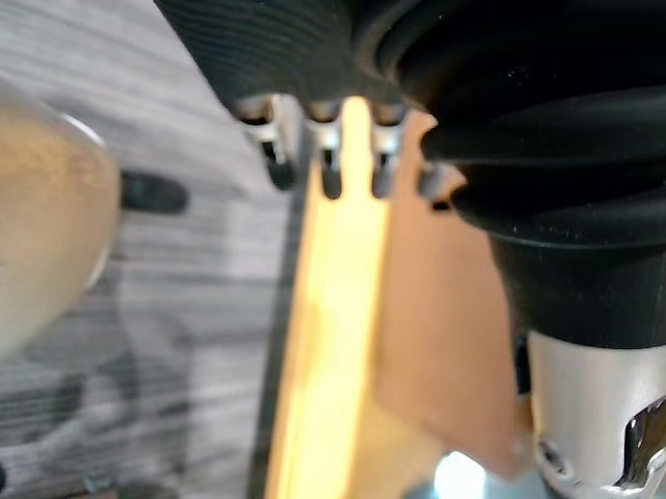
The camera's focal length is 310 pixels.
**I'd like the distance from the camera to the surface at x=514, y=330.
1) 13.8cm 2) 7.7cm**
2) 7.7cm

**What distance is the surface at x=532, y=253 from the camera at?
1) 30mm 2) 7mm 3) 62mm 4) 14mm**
3) 62mm

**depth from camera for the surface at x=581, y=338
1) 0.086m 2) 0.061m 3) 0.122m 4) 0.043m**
2) 0.061m

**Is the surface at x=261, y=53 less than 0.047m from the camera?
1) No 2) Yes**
1) No

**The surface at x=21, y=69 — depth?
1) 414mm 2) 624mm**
1) 414mm

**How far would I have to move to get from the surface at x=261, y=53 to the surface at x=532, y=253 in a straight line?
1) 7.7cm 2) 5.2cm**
1) 7.7cm

